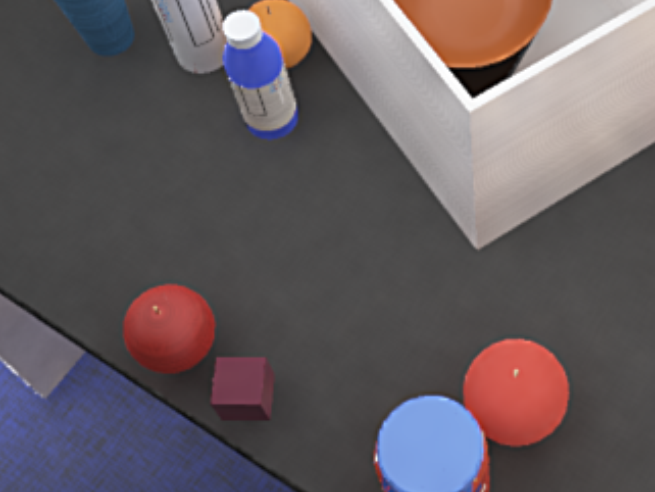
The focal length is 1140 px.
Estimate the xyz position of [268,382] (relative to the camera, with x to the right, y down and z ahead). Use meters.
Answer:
(-0.047, 0.111, 0.946)

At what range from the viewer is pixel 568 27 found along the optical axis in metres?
1.087

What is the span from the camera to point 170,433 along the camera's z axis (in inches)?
66.22

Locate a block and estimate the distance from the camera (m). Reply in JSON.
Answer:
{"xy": [243, 388], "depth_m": 0.927}

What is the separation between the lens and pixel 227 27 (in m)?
0.967

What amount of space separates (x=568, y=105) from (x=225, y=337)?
35.1cm

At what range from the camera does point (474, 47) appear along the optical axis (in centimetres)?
105.6

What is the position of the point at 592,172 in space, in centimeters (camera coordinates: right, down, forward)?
(23.5, -6.5, 100.0)

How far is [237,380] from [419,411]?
0.568 feet

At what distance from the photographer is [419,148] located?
990 millimetres

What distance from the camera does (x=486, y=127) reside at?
834 millimetres

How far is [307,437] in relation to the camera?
0.943 m

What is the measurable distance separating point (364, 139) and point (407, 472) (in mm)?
365

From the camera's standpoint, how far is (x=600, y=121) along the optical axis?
0.927m
